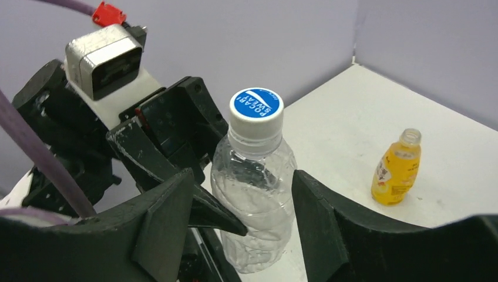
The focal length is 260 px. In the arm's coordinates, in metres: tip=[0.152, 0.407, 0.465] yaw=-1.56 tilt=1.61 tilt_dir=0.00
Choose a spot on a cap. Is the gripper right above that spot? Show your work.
Cap: at (256, 104)
Spot straight below the gripper: (249, 189)
Offset right in the image ≈ 0.016 m
Offset up in the image ≈ 0.020 m
Image right, in the arm's axes = (cos(yaw), sin(yaw)) = (cos(-1.56), sin(-1.56)) = (0.011, -1.000)
Image up, in the arm's axes = (-sin(yaw), cos(yaw)) = (1.000, 0.011)
Move = offset right × image right + offset up × image up = 0.016 × (0.011, -1.000) + 0.020 × (1.000, 0.011) = (0.020, -0.016) m
Target = tip + move = (0.152, 0.407) + (0.020, -0.016) = (0.172, 0.391) m
Distance to move = √(0.020² + (-0.016)²) = 0.026 m
Lined up (within 0.02 m)? 0.026 ≥ 0.02, so no
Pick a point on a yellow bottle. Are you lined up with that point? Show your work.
Yellow bottle: at (396, 170)
Spot straight below the gripper: (249, 189)
Offset right in the image ≈ 0.209 m
Offset up in the image ≈ 0.187 m
Image right, in the arm's axes = (cos(yaw), sin(yaw)) = (cos(-1.56), sin(-1.56)) = (0.011, -1.000)
Image up, in the arm's axes = (-sin(yaw), cos(yaw)) = (1.000, 0.011)
Move = offset right × image right + offset up × image up = 0.209 × (0.011, -1.000) + 0.187 × (1.000, 0.011) = (0.189, -0.207) m
Target = tip + move = (0.152, 0.407) + (0.189, -0.207) = (0.341, 0.200) m
Distance to move = √(0.189² + (-0.207)²) = 0.280 m
Lined up (within 0.02 m)? 0.280 ≥ 0.02, so no
